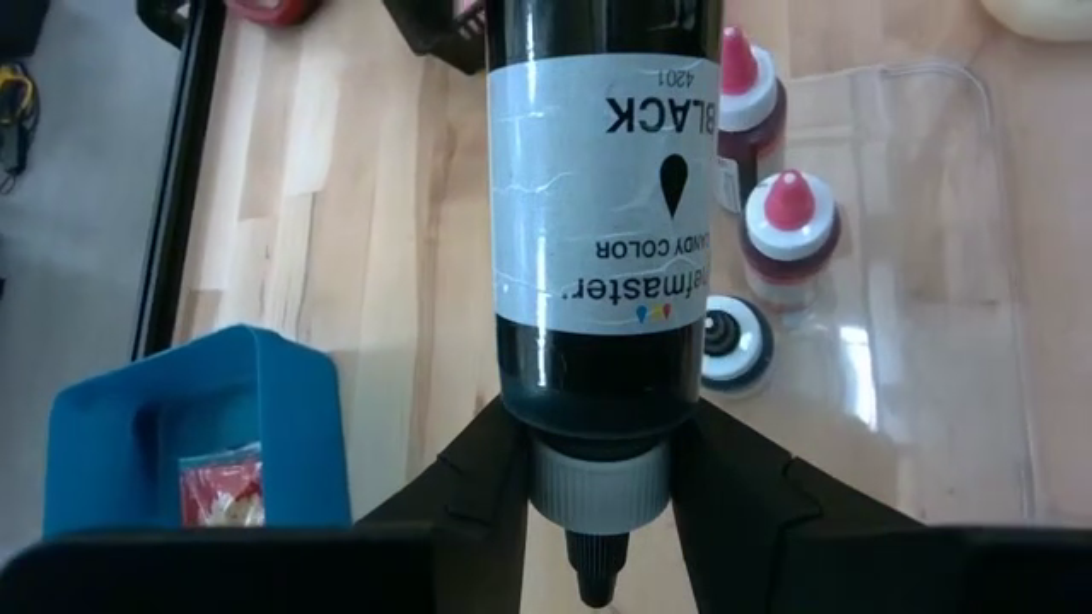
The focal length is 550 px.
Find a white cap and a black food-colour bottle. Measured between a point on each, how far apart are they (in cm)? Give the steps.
White cap: at (790, 203), depth ≈ 17.1 cm
Black food-colour bottle: at (604, 74), depth ≈ 6.8 cm
Difference in the image plane ≈ 6.8 cm
Depth difference = 17.1 − 6.8 = 10.3 cm
Distance = √(difference in the image plane² + depth difference²) = √(6.8² + 10.3²) = 12.3 cm
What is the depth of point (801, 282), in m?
0.203
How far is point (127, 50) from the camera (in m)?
2.129
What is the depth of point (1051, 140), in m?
0.238
